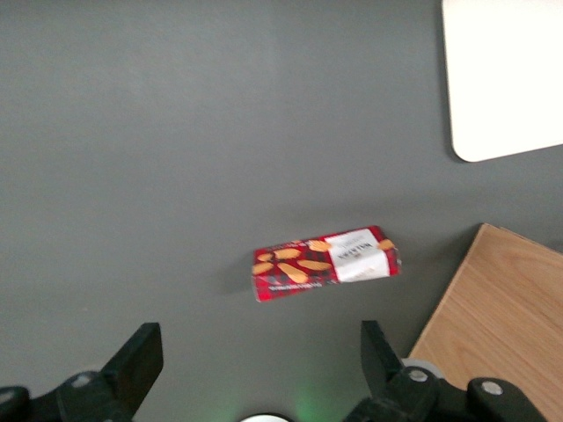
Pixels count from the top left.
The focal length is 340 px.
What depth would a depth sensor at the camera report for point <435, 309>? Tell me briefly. The depth is 60.6 cm.
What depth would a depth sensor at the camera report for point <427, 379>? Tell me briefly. The depth is 10.1 cm.
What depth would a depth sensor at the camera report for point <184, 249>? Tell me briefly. The depth is 57.8 cm.
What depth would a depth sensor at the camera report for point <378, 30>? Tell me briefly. The depth is 49.5 cm.
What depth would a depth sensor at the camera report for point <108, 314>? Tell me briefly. The depth is 60.6 cm.
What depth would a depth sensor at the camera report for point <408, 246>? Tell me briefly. The depth is 58.6 cm.
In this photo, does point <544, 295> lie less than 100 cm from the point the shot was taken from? Yes.
